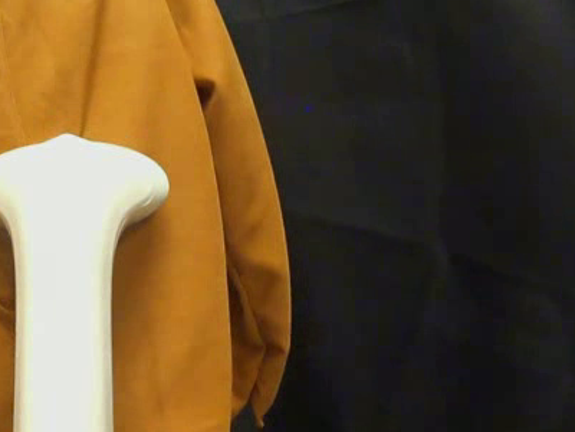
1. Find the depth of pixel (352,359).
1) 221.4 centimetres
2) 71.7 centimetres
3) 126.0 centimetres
2
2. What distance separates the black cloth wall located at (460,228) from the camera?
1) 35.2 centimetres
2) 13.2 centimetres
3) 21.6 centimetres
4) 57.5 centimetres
4
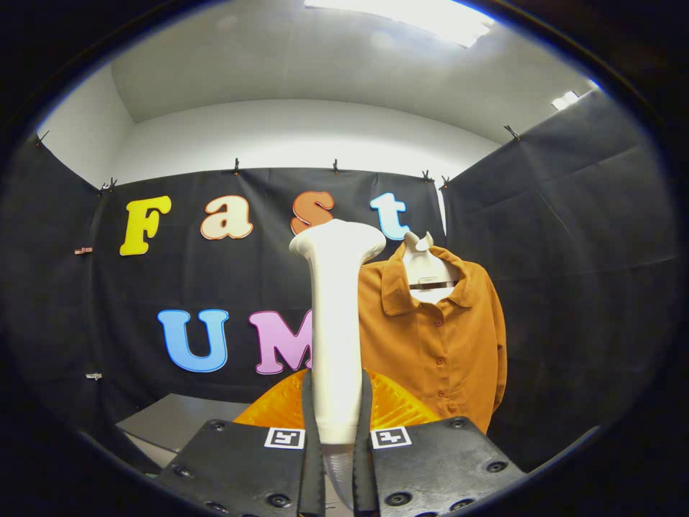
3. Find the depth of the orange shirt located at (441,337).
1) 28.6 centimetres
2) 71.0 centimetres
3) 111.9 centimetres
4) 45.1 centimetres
4
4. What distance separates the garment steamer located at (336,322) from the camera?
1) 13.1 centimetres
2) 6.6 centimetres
1
